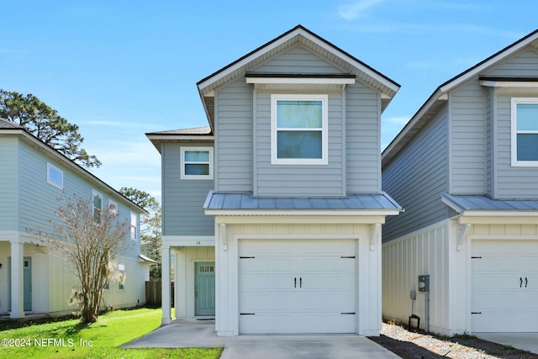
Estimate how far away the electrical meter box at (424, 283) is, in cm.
1318.0
